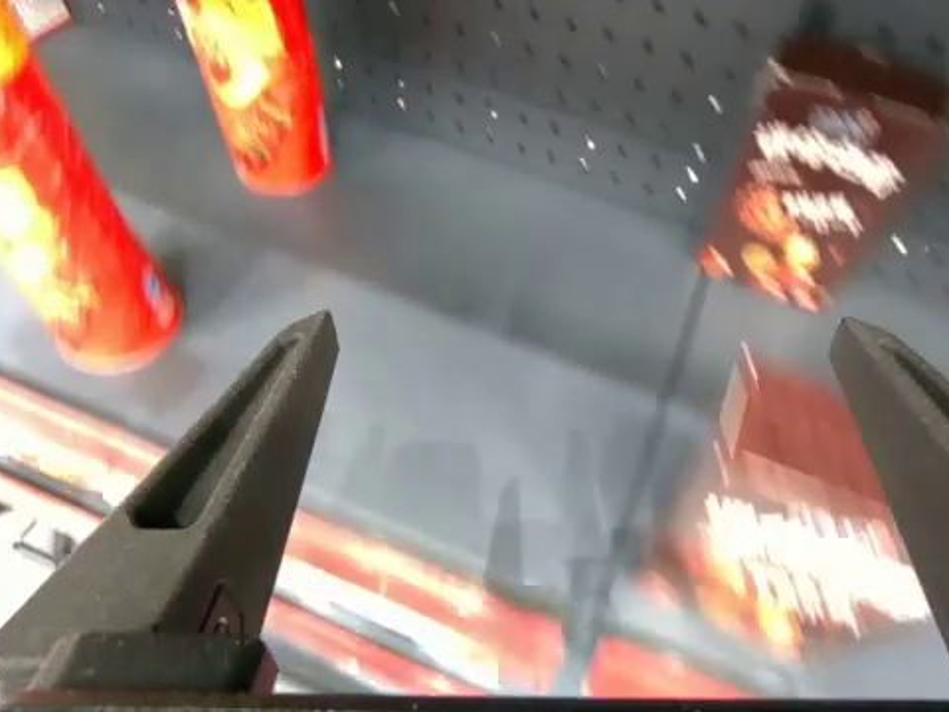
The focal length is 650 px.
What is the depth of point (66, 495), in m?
0.322
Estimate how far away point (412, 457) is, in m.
0.356
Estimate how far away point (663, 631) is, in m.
0.314
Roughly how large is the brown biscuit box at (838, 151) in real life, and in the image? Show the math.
Physical size ~ 16.1 cm
Edges: (786, 299), (873, 55)
Apparent size = sqrt((873 - 786)**2 + (299 - 55)**2) = 259 px
